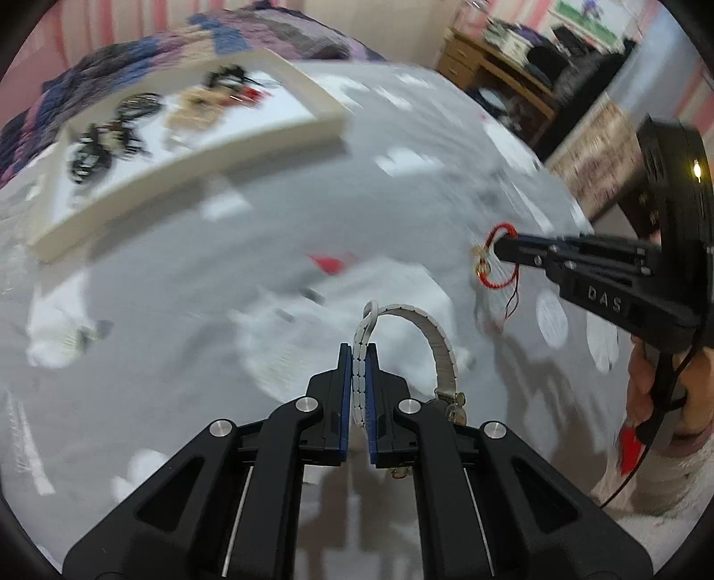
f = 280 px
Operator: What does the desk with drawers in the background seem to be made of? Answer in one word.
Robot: Wood
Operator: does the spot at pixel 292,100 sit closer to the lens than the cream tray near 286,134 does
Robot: No.
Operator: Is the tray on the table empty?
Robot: No, it has items in it
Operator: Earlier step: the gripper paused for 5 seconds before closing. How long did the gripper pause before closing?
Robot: 5 seconds
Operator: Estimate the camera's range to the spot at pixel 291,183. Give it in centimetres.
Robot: ~22.0 cm.
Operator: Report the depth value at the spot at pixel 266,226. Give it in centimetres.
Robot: ~19.6 cm.
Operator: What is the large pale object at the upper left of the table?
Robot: A shallow tray
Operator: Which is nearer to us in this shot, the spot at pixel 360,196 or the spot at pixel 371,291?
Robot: The spot at pixel 371,291.
